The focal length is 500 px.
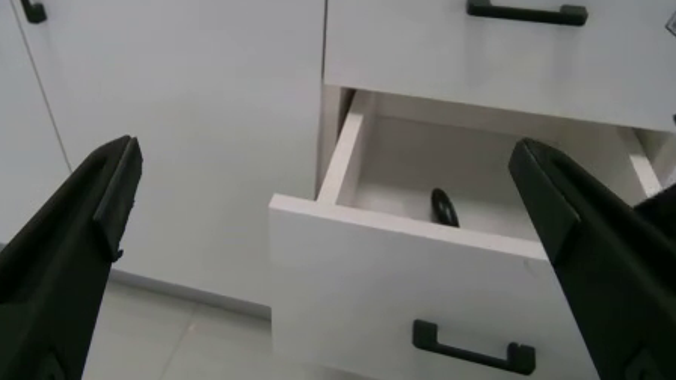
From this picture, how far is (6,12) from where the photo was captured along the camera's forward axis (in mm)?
566

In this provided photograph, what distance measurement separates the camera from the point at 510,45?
49.0 cm

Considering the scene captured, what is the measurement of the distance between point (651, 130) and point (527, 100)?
143mm

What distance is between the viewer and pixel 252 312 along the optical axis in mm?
834

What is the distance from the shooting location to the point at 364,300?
421 millimetres

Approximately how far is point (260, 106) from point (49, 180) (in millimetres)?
377

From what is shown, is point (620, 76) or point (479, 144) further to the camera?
point (479, 144)

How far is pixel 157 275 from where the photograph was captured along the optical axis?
0.780m

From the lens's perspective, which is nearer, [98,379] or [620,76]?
[620,76]

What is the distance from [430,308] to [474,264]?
6.1 cm

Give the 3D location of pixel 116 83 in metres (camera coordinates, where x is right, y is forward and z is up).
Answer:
(-0.274, 0.592, 0.131)

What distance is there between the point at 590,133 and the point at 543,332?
0.317 m

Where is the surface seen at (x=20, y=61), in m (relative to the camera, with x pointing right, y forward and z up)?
(-0.406, 0.599, 0.165)

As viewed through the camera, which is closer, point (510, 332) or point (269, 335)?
point (510, 332)

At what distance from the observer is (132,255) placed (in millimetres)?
768

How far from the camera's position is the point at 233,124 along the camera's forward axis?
23.38 inches

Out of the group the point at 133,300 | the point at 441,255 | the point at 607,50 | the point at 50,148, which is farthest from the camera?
the point at 133,300

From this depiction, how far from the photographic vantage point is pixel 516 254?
360mm

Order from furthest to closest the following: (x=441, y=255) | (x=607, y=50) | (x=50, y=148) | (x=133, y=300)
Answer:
(x=133, y=300) > (x=50, y=148) > (x=607, y=50) > (x=441, y=255)

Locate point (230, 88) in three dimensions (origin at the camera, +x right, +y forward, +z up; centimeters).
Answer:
(-12.6, 56.8, 11.7)

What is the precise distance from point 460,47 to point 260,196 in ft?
1.015

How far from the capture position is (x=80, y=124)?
0.638 meters
